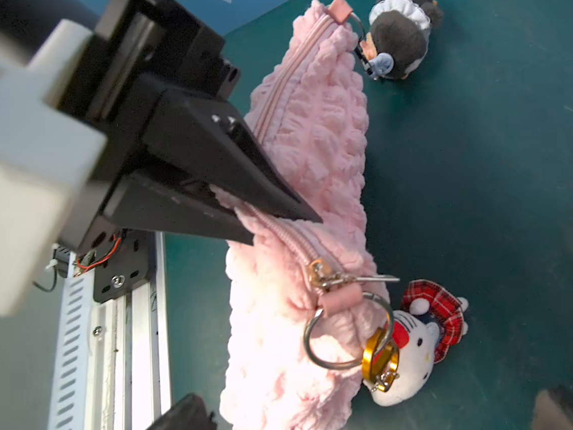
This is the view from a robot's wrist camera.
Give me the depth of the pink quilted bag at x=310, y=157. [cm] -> 21.5 cm
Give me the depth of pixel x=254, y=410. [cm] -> 18.9 cm
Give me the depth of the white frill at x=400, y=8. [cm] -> 36.8 cm
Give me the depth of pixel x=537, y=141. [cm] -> 28.6 cm
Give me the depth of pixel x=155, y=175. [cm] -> 14.4 cm
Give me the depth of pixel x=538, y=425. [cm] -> 7.2 cm
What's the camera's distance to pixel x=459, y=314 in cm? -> 22.2 cm
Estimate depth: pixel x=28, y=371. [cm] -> 43.7 cm
